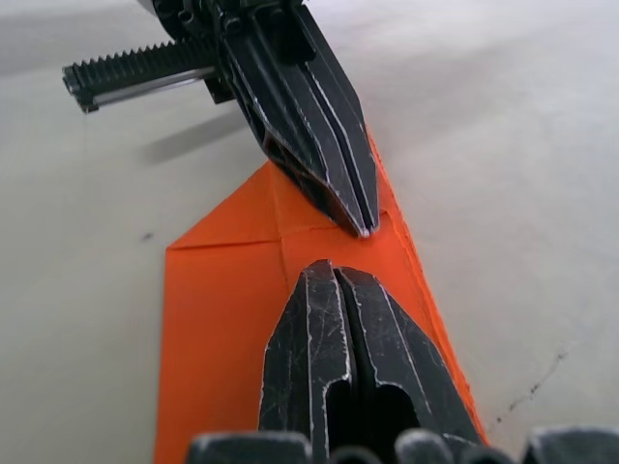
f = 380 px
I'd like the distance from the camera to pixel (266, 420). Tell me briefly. The range from the camera to pixel (266, 420) is 5.5 cm.
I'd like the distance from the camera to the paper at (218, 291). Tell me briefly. The range from the camera to the paper at (218, 291) is 11.0 cm.
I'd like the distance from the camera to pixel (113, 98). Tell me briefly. The range from the camera to pixel (113, 98) is 12.0 cm.
